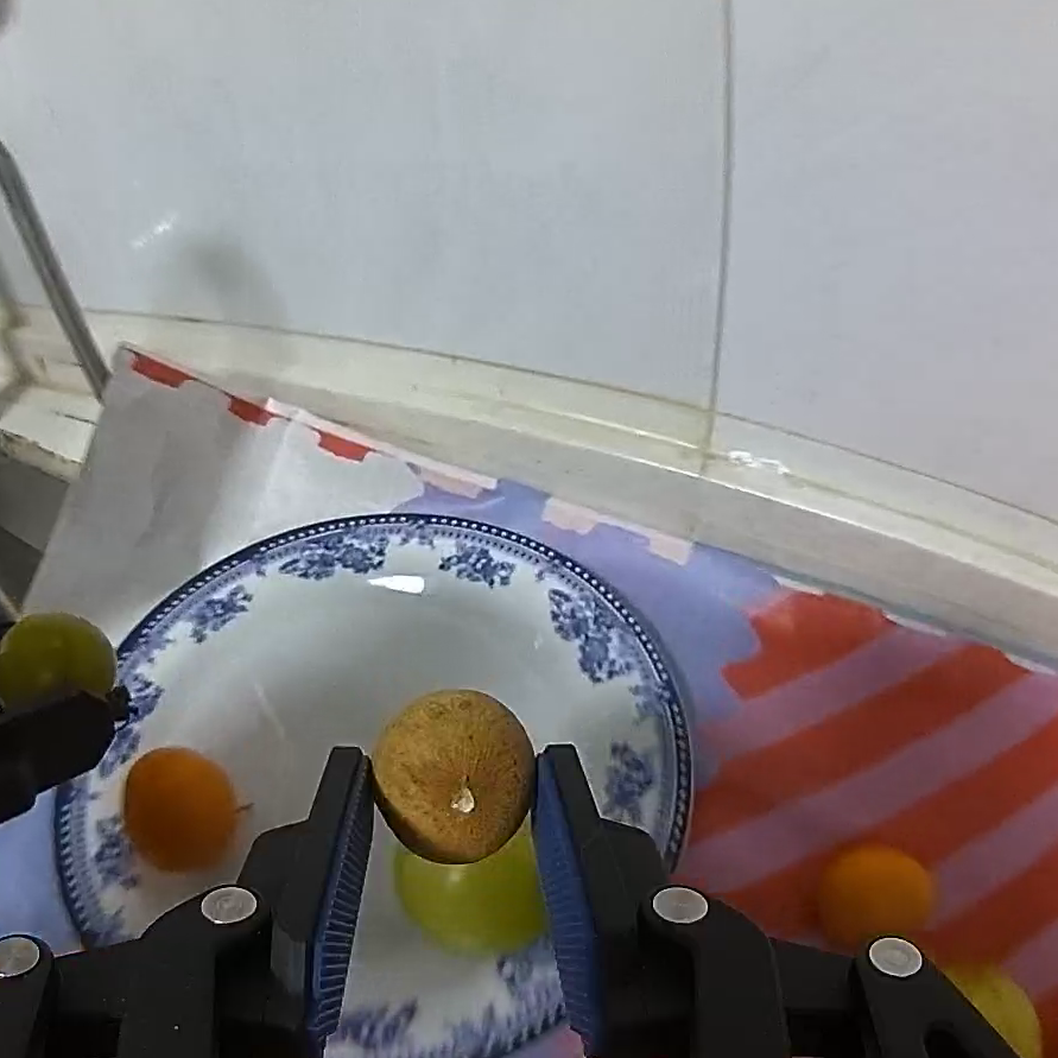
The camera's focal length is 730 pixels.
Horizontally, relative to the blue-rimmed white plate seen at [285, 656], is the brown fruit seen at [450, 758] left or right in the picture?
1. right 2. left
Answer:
1
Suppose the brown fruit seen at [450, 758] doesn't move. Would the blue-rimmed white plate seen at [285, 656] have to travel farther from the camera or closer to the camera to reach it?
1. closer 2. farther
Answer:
1
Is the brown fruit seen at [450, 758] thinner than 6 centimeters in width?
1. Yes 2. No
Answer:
1
